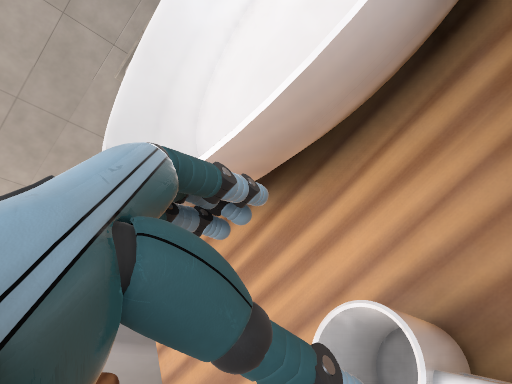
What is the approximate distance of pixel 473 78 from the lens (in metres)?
0.305

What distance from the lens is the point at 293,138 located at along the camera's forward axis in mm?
318

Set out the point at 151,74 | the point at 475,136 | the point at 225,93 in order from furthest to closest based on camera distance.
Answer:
the point at 151,74
the point at 225,93
the point at 475,136

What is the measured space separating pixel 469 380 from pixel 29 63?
100.68 inches

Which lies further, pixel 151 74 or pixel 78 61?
pixel 78 61

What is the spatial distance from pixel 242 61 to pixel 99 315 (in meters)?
0.550

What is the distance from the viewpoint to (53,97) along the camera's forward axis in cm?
227.8

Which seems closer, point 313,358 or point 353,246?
point 313,358

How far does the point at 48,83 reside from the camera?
2.221 meters

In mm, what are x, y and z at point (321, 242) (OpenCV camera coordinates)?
(64, 50, 357)

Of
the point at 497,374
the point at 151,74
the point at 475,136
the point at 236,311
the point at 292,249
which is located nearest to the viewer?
the point at 236,311

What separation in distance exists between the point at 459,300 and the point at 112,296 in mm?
257

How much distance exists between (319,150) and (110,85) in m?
2.290

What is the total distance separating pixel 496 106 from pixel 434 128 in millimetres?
47

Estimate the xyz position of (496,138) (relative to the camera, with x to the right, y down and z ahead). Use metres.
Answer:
(0.182, -0.041, 0.275)

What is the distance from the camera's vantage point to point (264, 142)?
311 mm

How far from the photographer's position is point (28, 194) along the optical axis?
0.075 meters

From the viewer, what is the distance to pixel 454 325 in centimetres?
25.1

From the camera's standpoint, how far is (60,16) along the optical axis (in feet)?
6.682

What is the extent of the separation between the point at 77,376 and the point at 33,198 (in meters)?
0.034

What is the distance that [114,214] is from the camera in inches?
3.16

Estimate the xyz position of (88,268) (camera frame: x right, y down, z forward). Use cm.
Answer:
(-3.0, 1.4, 6.5)

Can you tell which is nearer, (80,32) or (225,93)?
(225,93)
